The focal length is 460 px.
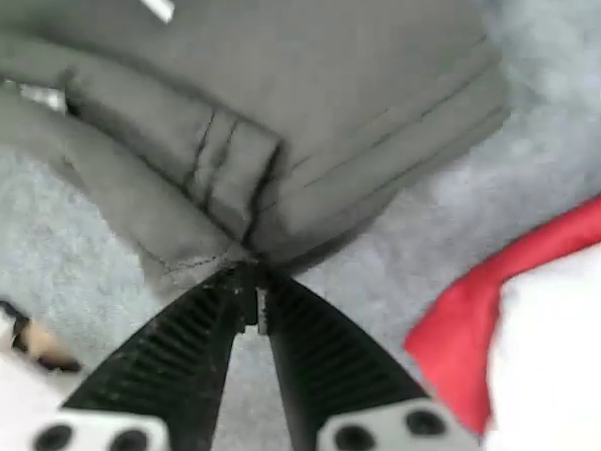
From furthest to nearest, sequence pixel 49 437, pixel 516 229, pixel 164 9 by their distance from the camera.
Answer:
pixel 516 229, pixel 164 9, pixel 49 437

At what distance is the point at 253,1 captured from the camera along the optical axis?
0.445ft

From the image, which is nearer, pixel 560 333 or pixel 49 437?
pixel 49 437

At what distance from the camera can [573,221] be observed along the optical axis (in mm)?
156

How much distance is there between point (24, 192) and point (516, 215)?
0.632ft

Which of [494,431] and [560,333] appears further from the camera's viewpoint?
[494,431]

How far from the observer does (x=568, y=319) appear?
14.9cm

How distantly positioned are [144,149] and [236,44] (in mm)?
46

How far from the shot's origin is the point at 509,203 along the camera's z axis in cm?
16.3

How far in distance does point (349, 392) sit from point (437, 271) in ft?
0.351

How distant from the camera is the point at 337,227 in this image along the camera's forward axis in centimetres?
16.0

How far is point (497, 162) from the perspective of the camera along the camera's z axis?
6.12 inches

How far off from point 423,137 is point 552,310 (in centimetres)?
6.9

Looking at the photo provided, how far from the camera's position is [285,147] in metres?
0.152

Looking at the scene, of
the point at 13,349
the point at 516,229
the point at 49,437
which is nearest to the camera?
the point at 49,437

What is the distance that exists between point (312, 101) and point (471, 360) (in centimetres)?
10.9

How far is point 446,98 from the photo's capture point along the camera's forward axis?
143 mm

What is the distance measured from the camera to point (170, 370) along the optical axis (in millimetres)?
91

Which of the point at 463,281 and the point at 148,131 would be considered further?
the point at 463,281

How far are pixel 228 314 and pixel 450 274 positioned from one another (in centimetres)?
10.3

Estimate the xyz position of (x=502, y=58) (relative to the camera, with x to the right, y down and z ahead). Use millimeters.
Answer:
(59, -49, 137)

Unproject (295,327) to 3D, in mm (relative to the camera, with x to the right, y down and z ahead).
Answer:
(-1, 24, 108)

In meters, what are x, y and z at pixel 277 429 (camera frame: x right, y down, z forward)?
(-0.013, 0.114, 0.262)
